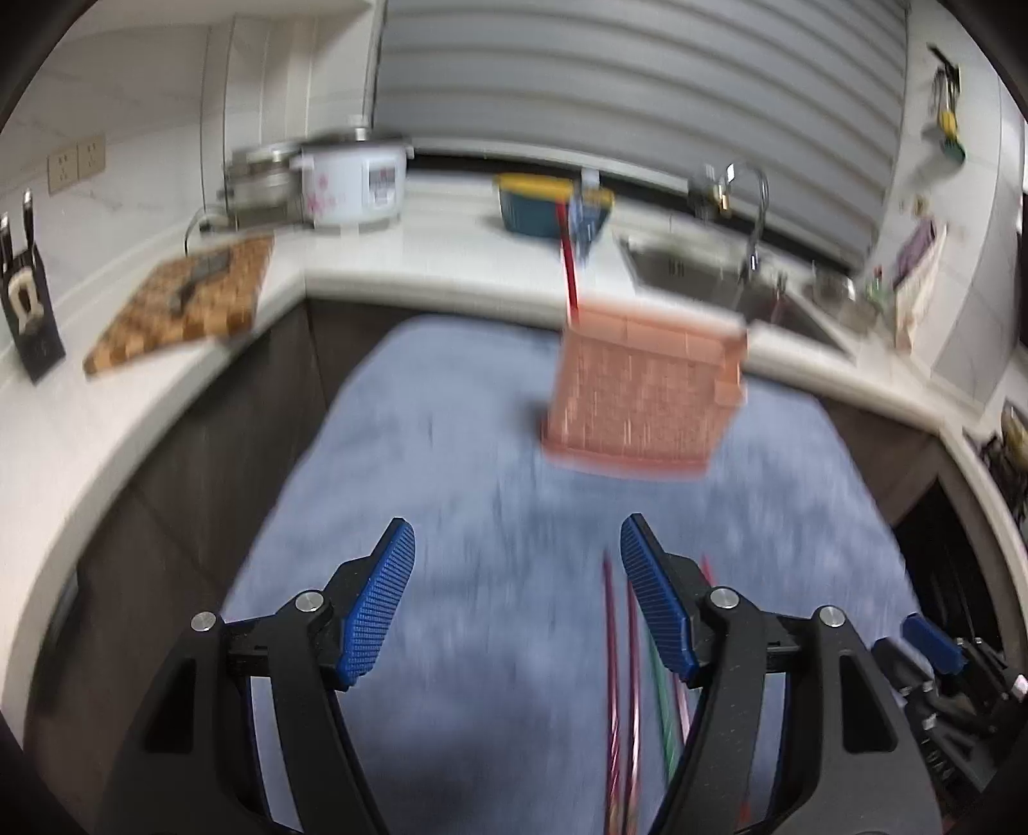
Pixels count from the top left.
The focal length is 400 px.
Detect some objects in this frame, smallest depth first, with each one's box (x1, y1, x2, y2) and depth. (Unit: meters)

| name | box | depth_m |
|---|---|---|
| green chopstick | [647, 629, 680, 787] | 0.189 |
| pink plastic basket | [542, 305, 747, 475] | 0.328 |
| clear plastic bottle | [569, 168, 602, 261] | 0.641 |
| white rice cooker | [292, 128, 412, 228] | 0.645 |
| silver faucet | [717, 160, 769, 284] | 0.897 |
| stainless steel sink | [622, 242, 845, 353] | 0.972 |

